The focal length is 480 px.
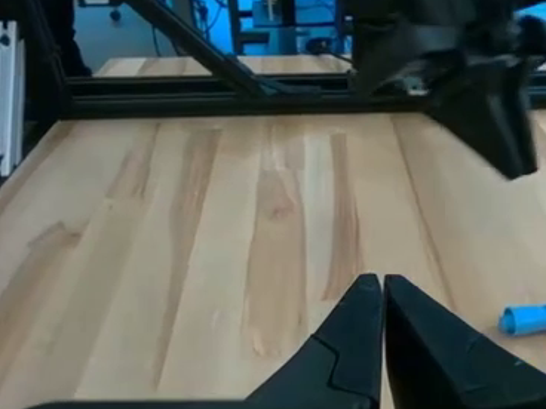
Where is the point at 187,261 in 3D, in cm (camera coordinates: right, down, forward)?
(-6.2, 4.3, 37.3)

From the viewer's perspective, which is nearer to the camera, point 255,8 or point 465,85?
point 465,85

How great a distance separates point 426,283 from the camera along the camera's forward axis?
1.095 ft

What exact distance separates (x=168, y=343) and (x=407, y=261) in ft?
0.579

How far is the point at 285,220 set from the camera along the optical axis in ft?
1.331

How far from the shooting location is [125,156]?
0.506 m

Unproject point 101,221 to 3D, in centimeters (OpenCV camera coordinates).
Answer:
(-13.9, 1.5, 42.2)

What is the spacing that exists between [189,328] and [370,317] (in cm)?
25.9

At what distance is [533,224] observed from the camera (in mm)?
373

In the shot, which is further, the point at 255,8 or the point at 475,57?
the point at 255,8

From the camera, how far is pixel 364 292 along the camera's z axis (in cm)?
9.2

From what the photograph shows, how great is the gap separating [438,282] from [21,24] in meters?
0.466

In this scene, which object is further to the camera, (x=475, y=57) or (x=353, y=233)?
(x=353, y=233)

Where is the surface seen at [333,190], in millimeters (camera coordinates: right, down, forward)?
(55, -13, 434)

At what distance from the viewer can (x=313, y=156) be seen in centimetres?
48.4

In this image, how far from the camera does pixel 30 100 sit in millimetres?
553

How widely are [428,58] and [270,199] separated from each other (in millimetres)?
209

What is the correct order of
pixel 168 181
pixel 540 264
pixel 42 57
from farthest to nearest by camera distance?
pixel 42 57, pixel 168 181, pixel 540 264

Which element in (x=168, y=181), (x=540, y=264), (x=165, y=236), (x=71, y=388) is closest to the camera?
(x=71, y=388)

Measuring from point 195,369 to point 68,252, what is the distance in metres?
0.157

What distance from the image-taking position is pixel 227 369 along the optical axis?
0.965 feet

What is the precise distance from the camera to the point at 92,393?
0.291 meters

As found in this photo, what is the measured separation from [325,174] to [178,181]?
13.6 centimetres
